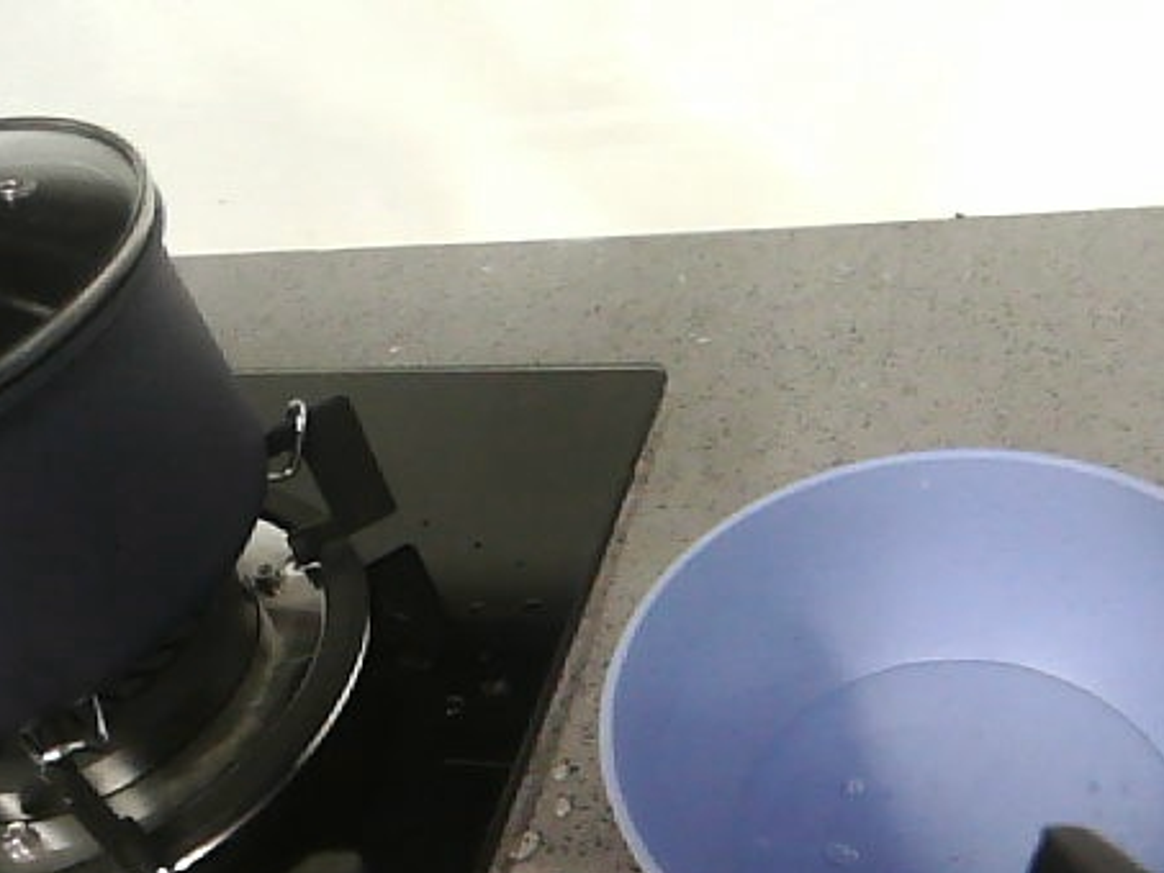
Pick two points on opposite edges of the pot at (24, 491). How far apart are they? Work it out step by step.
True size: about 15.9 cm
Edge pixels: (69, 121), (69, 707)
Apparent size = 707 - 121 = 586 px
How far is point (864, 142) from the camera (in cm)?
52.0
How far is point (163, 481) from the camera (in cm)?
30.6
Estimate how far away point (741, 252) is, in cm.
53.2
